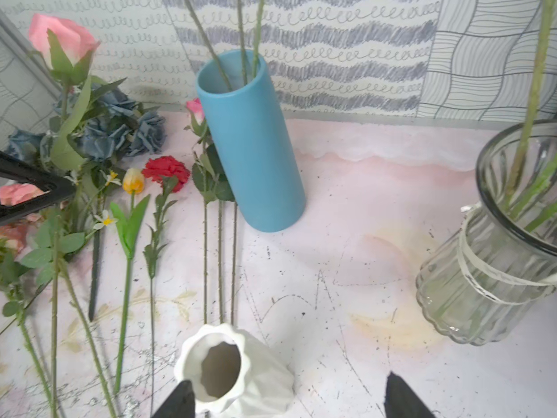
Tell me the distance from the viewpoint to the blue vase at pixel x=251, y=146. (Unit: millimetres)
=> 312 mm
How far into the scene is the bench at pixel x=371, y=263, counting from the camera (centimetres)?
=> 39.6 cm
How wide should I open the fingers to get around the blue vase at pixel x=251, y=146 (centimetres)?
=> 7.8 cm
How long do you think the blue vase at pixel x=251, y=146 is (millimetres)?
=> 214 mm
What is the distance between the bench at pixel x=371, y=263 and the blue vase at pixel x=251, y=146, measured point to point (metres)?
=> 0.211 m
